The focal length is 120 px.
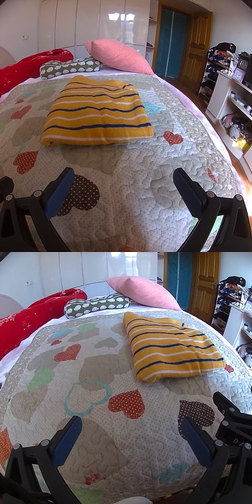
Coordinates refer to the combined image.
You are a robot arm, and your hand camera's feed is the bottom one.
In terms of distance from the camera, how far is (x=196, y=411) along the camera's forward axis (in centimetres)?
17.1

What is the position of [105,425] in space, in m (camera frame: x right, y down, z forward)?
(-0.032, 0.071, 0.169)

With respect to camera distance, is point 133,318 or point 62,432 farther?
point 133,318

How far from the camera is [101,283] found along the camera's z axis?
159.5cm

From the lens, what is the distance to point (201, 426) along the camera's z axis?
15.3cm

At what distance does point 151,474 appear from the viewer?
0.125 meters

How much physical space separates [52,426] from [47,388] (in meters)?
0.104

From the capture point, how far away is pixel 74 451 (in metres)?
0.145

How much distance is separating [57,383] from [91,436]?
157 millimetres

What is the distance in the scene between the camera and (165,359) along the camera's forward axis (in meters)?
0.219

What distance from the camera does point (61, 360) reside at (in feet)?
1.013

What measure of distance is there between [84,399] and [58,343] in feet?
1.008

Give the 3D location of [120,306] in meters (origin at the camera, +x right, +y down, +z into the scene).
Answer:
(-0.036, -0.450, 0.654)

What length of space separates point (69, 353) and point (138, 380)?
0.781 ft

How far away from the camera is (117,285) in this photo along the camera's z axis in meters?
0.592

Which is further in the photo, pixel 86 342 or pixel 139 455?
pixel 86 342

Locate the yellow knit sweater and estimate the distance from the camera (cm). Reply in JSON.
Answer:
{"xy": [171, 351], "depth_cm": 22.8}

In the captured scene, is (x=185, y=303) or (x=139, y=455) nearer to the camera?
(x=139, y=455)
